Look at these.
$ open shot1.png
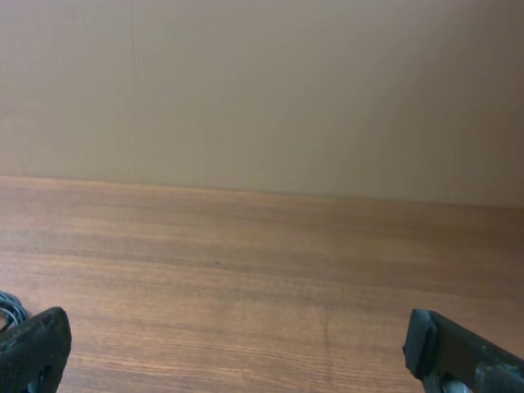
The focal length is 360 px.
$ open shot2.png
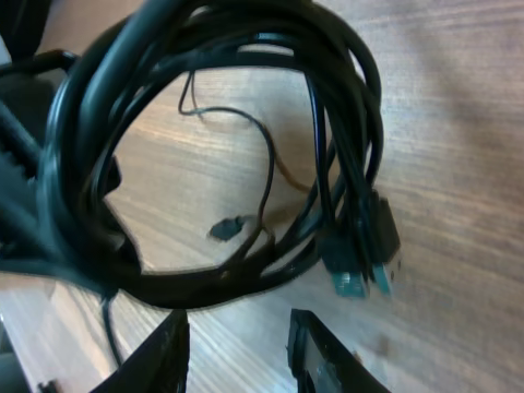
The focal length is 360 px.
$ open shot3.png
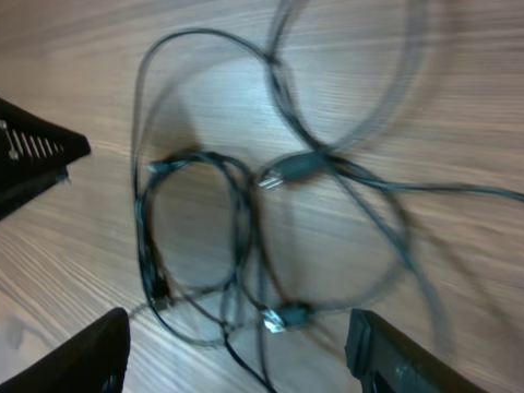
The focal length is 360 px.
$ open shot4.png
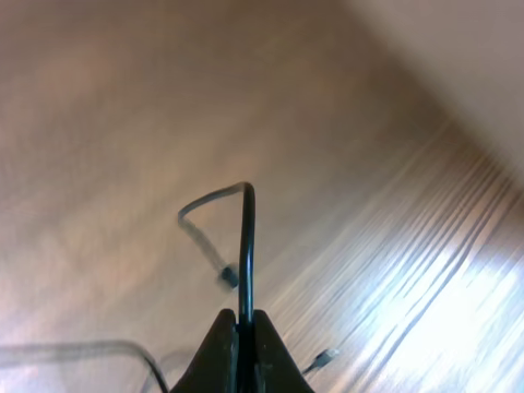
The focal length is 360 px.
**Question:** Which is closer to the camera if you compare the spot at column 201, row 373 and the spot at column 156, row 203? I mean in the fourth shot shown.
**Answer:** The spot at column 201, row 373

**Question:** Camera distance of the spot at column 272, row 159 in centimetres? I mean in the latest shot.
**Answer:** 41.1 centimetres

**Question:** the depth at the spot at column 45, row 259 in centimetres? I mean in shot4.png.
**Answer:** 33.9 centimetres

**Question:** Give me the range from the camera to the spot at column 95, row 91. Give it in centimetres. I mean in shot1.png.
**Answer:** 57.0 centimetres

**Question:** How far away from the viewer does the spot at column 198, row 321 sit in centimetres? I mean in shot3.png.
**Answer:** 28.0 centimetres

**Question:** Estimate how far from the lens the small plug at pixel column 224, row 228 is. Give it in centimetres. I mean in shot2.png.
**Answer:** 28.2 centimetres

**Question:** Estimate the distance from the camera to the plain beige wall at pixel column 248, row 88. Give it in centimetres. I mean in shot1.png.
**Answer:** 56.4 centimetres

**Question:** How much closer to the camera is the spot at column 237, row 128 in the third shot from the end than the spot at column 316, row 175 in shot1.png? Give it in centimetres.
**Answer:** 33.8 centimetres

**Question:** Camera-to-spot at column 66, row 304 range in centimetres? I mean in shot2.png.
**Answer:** 45.9 centimetres

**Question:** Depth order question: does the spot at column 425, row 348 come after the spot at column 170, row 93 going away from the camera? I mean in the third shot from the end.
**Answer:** No

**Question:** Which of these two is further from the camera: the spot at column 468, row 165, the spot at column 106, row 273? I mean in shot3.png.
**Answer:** The spot at column 106, row 273

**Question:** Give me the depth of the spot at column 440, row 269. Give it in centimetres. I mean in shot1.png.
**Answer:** 45.7 centimetres

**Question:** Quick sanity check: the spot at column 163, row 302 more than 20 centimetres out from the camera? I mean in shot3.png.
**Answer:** Yes

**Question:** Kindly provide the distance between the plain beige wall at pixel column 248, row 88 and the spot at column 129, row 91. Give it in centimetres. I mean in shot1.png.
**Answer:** 19.6 centimetres

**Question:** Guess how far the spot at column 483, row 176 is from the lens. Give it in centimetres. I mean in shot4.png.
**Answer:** 47.7 centimetres

